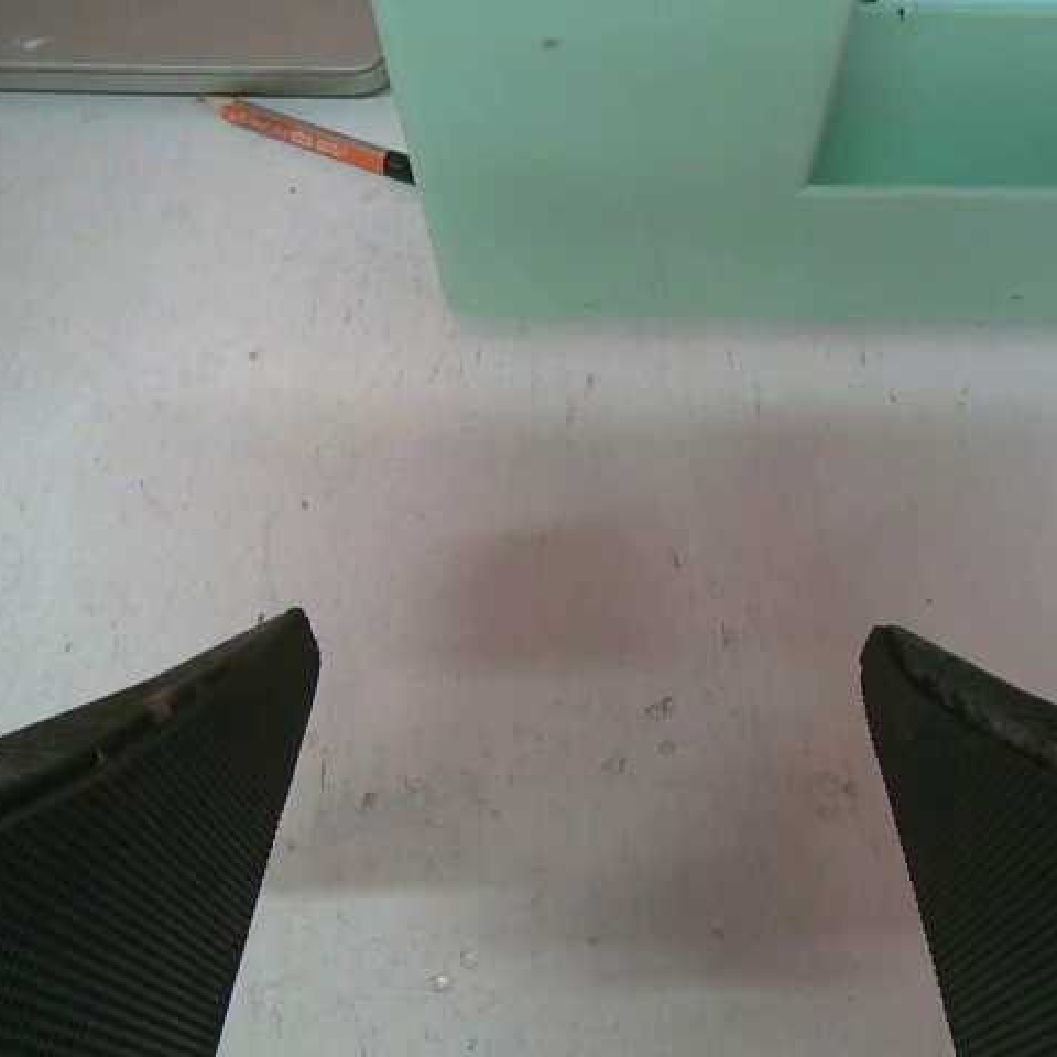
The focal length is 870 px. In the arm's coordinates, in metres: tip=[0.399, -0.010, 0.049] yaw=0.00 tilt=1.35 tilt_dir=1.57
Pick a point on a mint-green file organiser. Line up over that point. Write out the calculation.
Mint-green file organiser: pixel (741, 159)
Spot straight below the gripper: (590, 705)
Error right in the picture ≈ 0.029 m
Error up in the picture ≈ 0.096 m
Picture right, in the arm's axes = (cos(yaw), sin(yaw)) = (cos(0.00), sin(0.00)) = (1.000, 0.000)
Picture up, in the arm's axes = (-sin(yaw), cos(yaw)) = (0.000, 1.000)
Move = error right × picture right + error up × picture up = 0.029 × (1.000, 0.000) + 0.096 × (0.000, 1.000) = (0.029, 0.096) m
Goal = tip + move = (0.399, -0.010) + (0.029, 0.096) = (0.428, 0.086) m
Distance to move = √(0.029² + 0.096²) = 0.100 m
Lined up before the move (within 0.02 m)? 0.100 ≥ 0.02, so no
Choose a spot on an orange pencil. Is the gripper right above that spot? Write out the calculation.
Orange pencil: pixel (388, 164)
Spot straight below the gripper: (590, 705)
Error right in the picture ≈ -0.059 m
Error up in the picture ≈ 0.151 m
Picture right, in the arm's axes = (cos(yaw), sin(yaw)) = (cos(0.00), sin(0.00)) = (1.000, 0.000)
Picture up, in the arm's axes = (-sin(yaw), cos(yaw)) = (0.000, 1.000)
Move = error right × picture right + error up × picture up = -0.059 × (1.000, 0.000) + 0.151 × (0.000, 1.000) = (-0.059, 0.151) m
Goal = tip + move = (0.399, -0.010) + (-0.059, 0.151) = (0.340, 0.141) m
Distance to move = √((-0.059)² + 0.151²) = 0.162 m
Lined up (within 0.02 m)? 0.162 ≥ 0.02, so no
